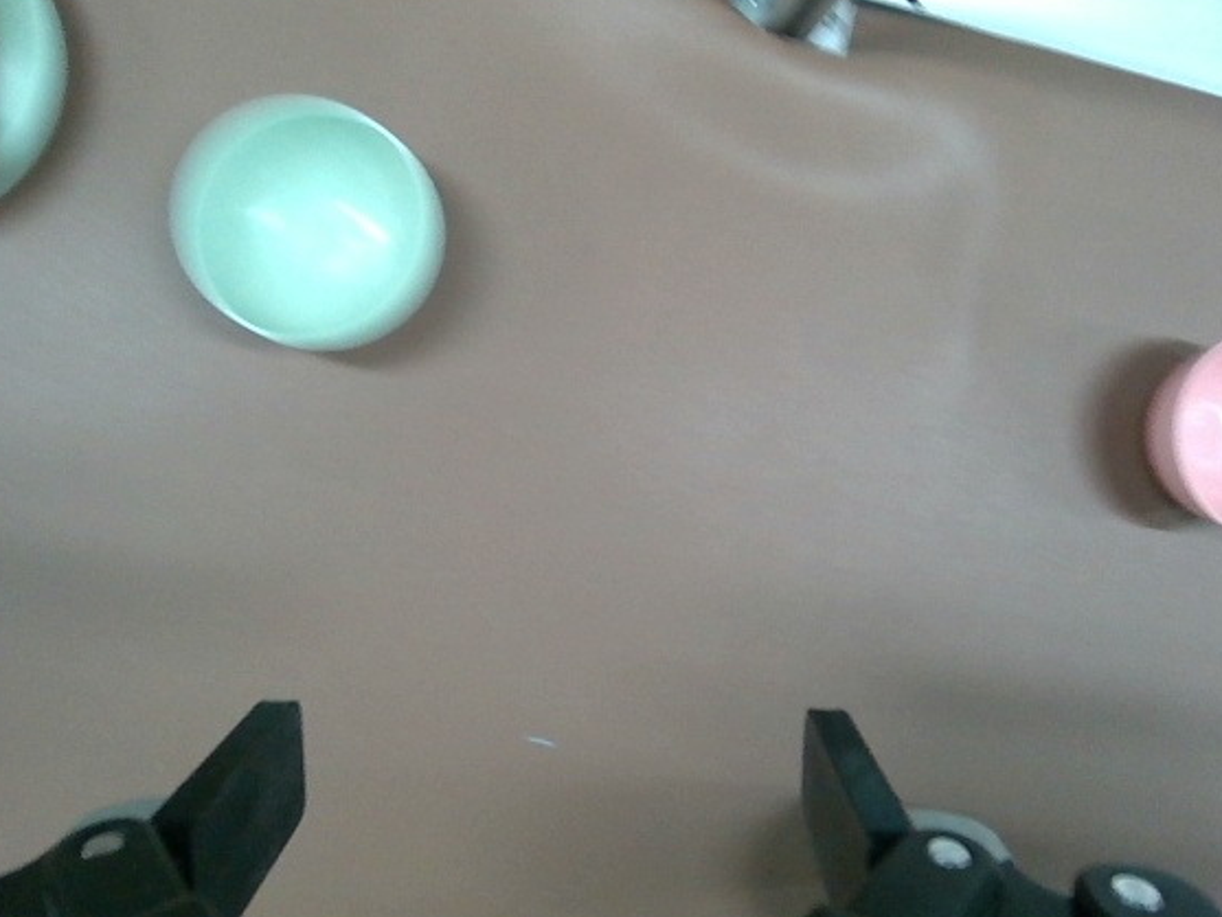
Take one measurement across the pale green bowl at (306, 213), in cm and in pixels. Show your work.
True size ≈ 13.5 cm
Edges: (245, 326), (369, 119)
Size in the image = √((369 − 245)² + (326 − 119)²) = 241 px
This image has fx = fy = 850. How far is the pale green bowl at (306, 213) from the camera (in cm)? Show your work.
Distance = focal length × true size / size in the image = 850 × 13.5 / 241 = 47.6 cm
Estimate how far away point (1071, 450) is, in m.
0.588
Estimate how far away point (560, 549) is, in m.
0.536
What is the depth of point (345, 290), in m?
0.507
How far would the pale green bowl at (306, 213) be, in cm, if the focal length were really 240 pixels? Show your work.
Distance = focal length × true size / size in the image = 240 × 13.5 / 241 = 13.4 cm
